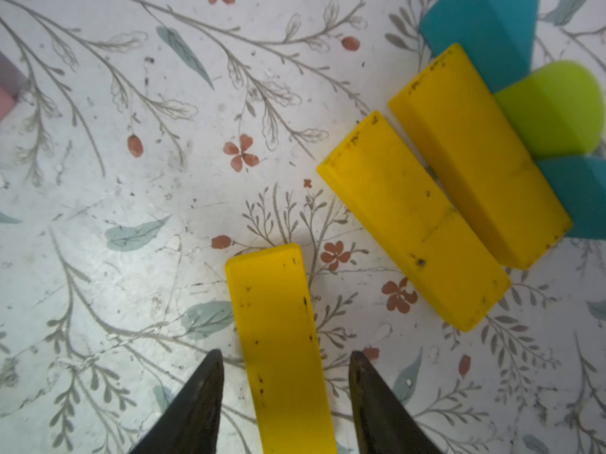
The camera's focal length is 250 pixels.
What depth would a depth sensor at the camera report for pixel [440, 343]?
5.0 inches.
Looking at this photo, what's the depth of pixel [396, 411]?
2.7 inches.
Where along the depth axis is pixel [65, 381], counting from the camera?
3.9 inches.
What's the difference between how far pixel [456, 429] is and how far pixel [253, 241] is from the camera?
0.9 inches.
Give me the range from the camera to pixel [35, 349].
3.8 inches.
